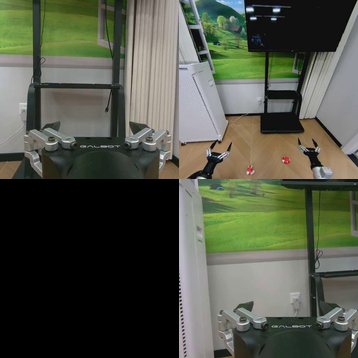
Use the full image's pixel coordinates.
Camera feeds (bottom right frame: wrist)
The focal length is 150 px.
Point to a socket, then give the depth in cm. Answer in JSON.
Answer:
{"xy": [295, 299], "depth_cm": 112.3}

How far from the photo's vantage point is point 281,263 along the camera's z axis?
1.13m

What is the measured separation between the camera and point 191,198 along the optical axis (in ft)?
2.20

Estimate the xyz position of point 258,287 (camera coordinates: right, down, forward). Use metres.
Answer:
(-0.073, 0.145, 1.117)

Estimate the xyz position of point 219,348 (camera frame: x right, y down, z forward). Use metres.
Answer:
(-0.365, 0.594, 1.107)

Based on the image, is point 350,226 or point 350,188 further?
point 350,226

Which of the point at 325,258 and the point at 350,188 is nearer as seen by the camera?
the point at 350,188

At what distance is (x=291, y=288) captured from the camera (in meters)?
1.14

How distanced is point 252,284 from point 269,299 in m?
0.17

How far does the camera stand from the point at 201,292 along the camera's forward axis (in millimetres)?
714

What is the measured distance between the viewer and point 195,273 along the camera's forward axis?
0.65 m

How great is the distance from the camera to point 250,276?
1109 millimetres

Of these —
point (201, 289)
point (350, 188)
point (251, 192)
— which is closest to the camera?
point (201, 289)

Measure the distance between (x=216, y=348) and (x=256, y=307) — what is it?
1.374ft

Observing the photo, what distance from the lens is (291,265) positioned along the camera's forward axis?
1.14 metres

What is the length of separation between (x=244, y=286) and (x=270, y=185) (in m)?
0.78

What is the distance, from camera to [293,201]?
112.0cm

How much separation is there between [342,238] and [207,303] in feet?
3.58

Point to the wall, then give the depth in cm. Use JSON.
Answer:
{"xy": [268, 287], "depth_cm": 112.4}
